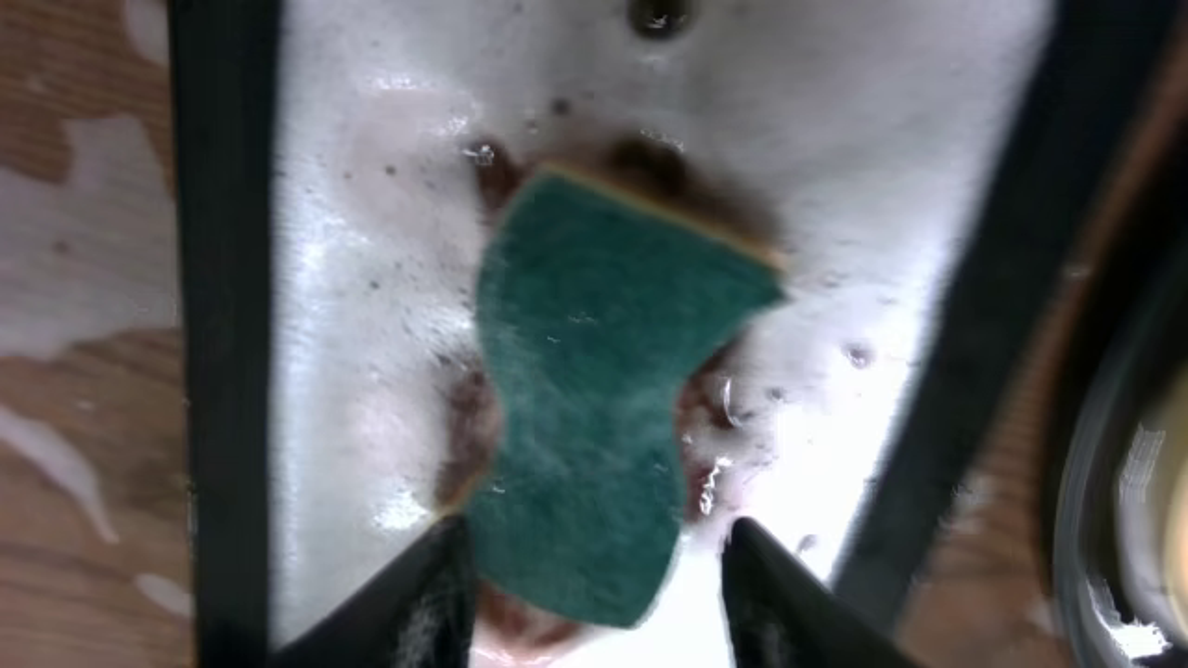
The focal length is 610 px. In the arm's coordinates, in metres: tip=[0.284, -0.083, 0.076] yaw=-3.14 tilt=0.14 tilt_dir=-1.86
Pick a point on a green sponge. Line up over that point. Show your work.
Green sponge: at (620, 286)
Where the gripper would land: (585, 394)
Error right in the picture ≈ 0.008 m
Error up in the picture ≈ 0.028 m
Picture right, in the arm's axes = (cos(yaw), sin(yaw)) = (cos(-3.14), sin(-3.14)) = (-1.000, -0.002)
Picture up, in the arm's axes = (-sin(yaw), cos(yaw)) = (0.002, -1.000)
Move = error right * picture right + error up * picture up = 0.008 * (-1.000, -0.002) + 0.028 * (0.002, -1.000) = (-0.008, -0.028) m
Goal = tip + move = (0.284, -0.083) + (-0.008, -0.028) = (0.276, -0.111) m
Length of the move = sqrt((-0.008)^2 + (-0.028)^2) = 0.029 m
Lined up to begin with (within 0.02 m)? 0.029 >= 0.02, so no
